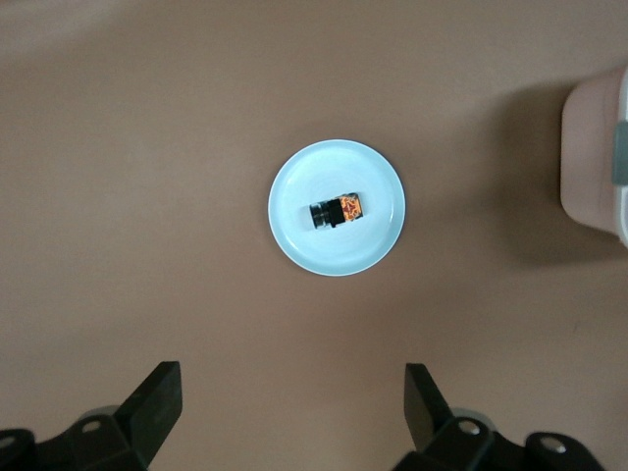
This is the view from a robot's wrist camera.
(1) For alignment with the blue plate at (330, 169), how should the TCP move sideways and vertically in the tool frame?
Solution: 2.7 centimetres right, then 12.6 centimetres up
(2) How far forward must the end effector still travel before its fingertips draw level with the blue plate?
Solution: 36.7 centimetres
